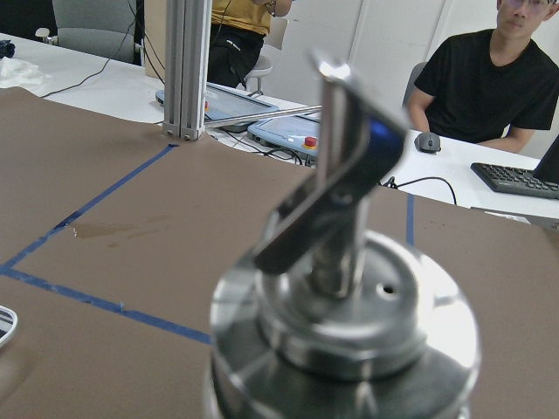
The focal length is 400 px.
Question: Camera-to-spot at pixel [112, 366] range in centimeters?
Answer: 32.0 cm

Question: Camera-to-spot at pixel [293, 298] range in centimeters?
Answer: 12.9 cm

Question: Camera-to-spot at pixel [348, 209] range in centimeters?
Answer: 11.3 cm

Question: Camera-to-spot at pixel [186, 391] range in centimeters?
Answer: 31.2 cm

